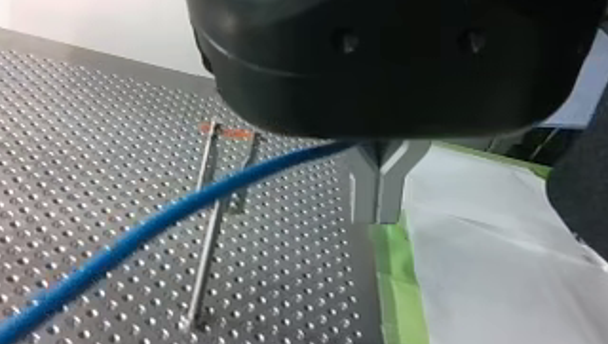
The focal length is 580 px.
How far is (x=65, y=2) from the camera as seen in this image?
3.971 ft

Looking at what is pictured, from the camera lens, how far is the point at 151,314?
428 mm

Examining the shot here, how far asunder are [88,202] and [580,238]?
62.1 centimetres

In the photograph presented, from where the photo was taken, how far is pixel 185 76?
0.804 metres

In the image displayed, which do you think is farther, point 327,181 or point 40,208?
point 327,181

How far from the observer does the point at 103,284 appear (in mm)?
442

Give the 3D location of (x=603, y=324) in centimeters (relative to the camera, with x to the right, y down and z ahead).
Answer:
(31.4, 16.0, 59.1)

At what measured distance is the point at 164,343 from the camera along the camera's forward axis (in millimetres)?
409

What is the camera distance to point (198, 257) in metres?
0.494

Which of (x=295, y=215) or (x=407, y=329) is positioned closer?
(x=407, y=329)

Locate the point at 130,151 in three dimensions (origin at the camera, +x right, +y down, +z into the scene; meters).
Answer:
(-0.179, -0.022, 0.609)

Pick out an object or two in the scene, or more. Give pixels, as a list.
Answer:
- cable (113,253)
- orange clip (242,135)

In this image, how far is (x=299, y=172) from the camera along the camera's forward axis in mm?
666

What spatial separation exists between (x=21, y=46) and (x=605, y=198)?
2.562ft

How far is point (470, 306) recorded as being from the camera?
1.774 feet

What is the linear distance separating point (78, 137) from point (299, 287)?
286mm

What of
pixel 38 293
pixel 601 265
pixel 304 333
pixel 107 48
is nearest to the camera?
pixel 38 293

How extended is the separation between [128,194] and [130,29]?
799mm
